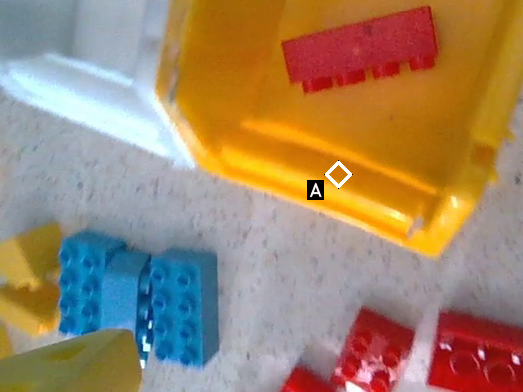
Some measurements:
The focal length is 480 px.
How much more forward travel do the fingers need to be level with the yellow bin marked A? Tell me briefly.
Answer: About 4.6 inches along the axis.
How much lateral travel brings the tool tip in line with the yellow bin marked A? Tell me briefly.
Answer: Close to 0.1 inches right.
